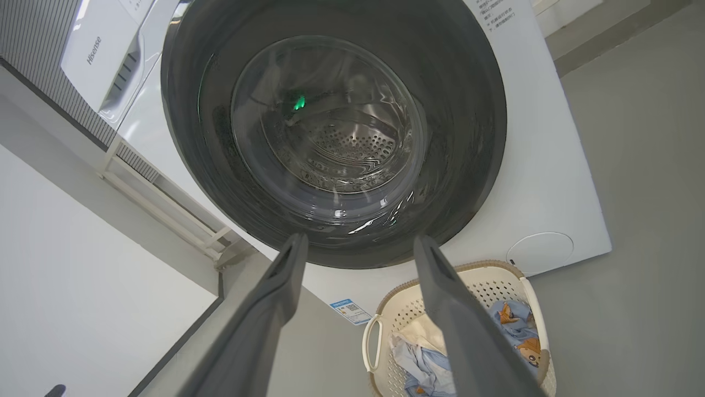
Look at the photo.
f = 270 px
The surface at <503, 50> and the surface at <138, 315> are 1.901 m apart.
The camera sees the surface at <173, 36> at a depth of 0.309 m.
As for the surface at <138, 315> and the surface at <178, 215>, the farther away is the surface at <178, 215>.
